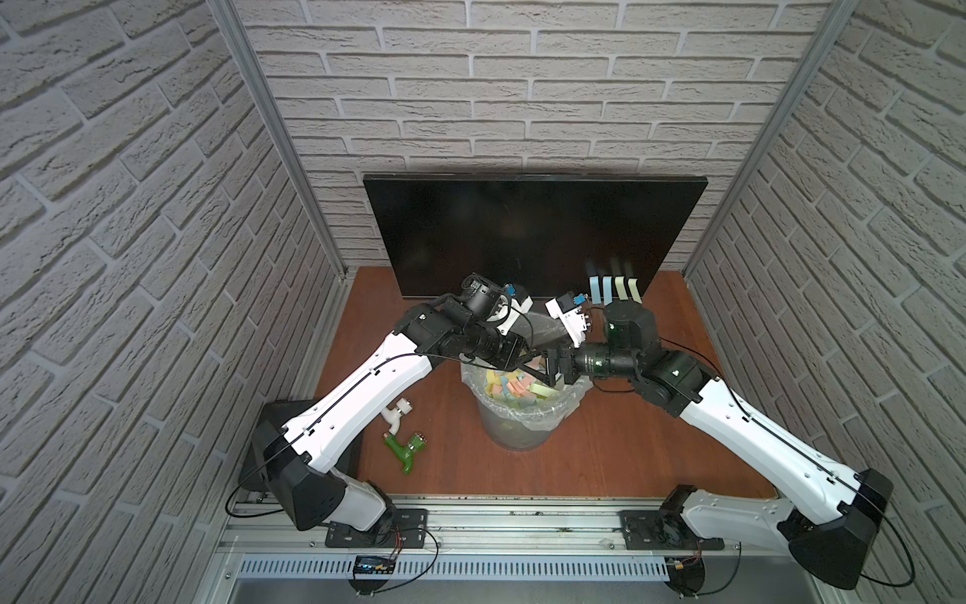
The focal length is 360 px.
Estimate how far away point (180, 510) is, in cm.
64.0
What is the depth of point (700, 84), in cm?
82.4
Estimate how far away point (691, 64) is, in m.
0.792
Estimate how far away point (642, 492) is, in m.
0.810
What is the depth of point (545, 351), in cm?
58.2
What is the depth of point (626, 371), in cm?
56.3
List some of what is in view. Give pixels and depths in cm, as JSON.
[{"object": "left controller board", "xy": [363, 564], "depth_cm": 73.4}]
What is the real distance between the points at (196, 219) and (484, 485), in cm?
77.4
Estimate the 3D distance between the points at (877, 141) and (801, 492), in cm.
63.6
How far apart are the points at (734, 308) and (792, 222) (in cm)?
28.1
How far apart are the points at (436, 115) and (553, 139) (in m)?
0.295
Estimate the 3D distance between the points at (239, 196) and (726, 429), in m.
0.969
